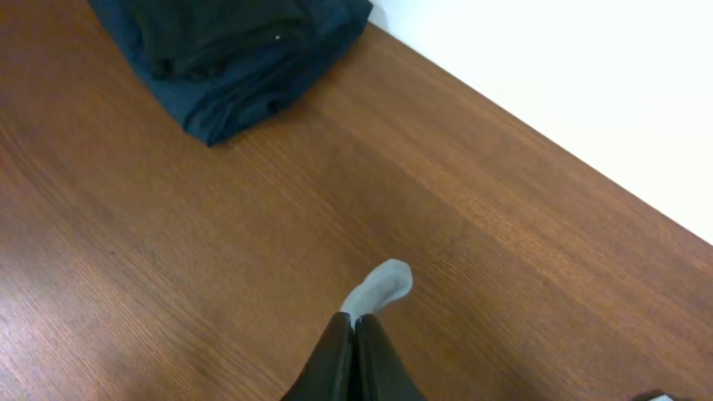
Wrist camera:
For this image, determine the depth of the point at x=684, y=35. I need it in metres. 0.274 metres
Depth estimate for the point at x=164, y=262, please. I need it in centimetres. 34.7 centimetres
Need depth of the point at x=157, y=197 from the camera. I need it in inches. 14.7 inches
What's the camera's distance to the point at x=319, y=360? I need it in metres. 0.067 metres
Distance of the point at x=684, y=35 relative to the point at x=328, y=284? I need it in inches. 13.9 inches
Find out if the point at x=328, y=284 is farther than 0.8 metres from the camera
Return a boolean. False
